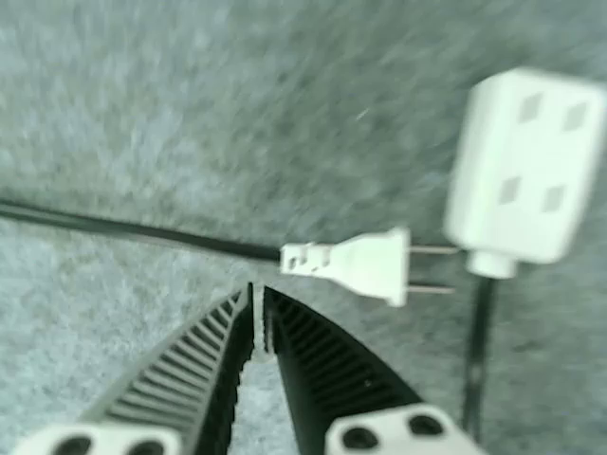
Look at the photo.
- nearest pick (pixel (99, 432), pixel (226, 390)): pixel (99, 432)
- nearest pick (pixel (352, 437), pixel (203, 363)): pixel (352, 437)
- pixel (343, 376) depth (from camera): 8.9 cm
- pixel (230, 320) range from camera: 10.7 cm
